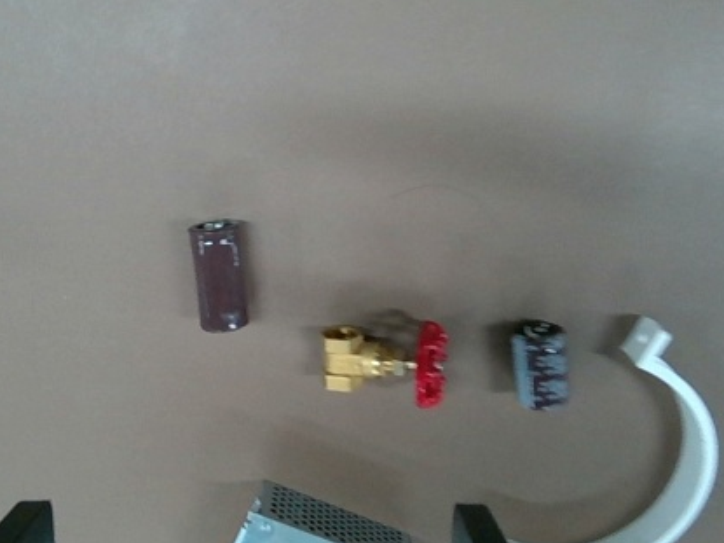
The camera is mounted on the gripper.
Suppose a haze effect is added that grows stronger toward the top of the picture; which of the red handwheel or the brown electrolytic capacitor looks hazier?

the brown electrolytic capacitor

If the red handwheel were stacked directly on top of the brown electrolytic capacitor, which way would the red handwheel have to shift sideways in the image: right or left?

left

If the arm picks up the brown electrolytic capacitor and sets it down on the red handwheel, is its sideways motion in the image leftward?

no

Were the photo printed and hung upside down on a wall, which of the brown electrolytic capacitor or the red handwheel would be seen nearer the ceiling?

the red handwheel

